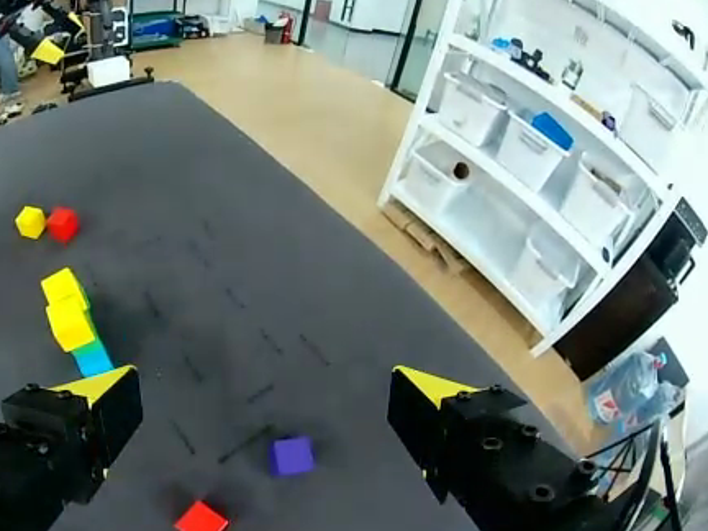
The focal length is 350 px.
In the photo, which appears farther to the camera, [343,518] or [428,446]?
[343,518]

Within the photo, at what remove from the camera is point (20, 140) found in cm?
40.5

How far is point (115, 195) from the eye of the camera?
404 mm

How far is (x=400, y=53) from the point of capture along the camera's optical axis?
2.849 metres

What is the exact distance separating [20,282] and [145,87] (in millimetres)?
601

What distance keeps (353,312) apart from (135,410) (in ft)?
1.071

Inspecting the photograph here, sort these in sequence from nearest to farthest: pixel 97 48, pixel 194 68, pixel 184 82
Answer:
pixel 97 48 → pixel 184 82 → pixel 194 68

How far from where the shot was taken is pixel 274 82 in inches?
99.65

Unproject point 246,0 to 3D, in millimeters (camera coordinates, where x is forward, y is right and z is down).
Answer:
(3049, -1072, -3113)

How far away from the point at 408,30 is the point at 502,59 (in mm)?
2067

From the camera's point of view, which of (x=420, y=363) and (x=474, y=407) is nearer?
(x=474, y=407)

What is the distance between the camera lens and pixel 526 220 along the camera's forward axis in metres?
1.750

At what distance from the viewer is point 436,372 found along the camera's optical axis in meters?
0.391

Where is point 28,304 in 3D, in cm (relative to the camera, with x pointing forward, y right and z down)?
(25.9, -35.7, 5.0)

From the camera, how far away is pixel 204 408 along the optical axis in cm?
27.9

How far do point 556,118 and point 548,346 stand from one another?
1.039m

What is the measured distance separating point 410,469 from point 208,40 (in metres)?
4.182

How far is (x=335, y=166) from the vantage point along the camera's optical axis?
1.936 m

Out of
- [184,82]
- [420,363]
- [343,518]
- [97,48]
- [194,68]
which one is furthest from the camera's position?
[194,68]

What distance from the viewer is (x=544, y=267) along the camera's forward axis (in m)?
1.336

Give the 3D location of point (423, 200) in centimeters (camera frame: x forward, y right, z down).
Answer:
(165.0, 34.5, -30.7)

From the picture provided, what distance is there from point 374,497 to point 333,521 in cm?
4.6

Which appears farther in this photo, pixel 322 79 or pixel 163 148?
pixel 322 79
